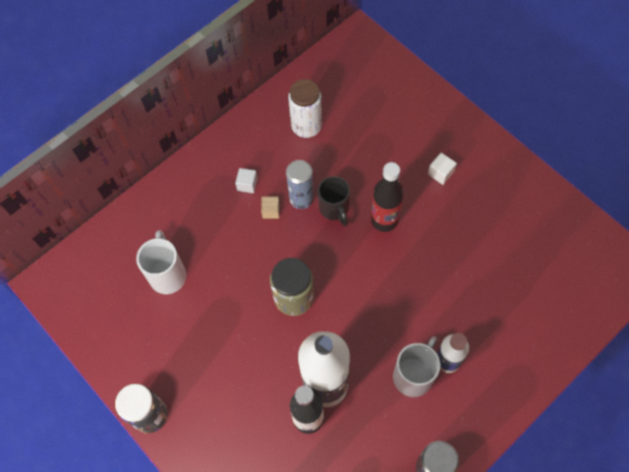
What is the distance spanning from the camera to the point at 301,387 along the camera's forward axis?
130.5 centimetres

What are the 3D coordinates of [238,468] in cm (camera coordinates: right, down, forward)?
(-14.7, 44.8, 147.9)

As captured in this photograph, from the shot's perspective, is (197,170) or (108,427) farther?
(108,427)

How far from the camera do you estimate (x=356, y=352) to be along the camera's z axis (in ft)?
5.126

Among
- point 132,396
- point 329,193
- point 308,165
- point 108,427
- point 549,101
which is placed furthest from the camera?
point 549,101

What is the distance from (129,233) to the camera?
5.513 feet

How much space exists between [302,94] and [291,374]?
0.590m

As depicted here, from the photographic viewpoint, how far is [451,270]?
1626 millimetres

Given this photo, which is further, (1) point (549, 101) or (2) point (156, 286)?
(1) point (549, 101)

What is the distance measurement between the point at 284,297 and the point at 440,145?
1.770 ft

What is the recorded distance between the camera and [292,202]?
1.675m

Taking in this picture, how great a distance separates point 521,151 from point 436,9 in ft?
4.289

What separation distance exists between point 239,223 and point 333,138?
11.75 inches

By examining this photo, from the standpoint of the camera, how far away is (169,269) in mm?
1524

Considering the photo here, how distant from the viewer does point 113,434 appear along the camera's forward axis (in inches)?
89.77

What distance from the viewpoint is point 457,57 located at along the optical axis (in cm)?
277.7

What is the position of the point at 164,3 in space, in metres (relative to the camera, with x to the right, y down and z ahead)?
(-0.569, -0.882, 2.909)

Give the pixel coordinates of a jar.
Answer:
(305, 108)
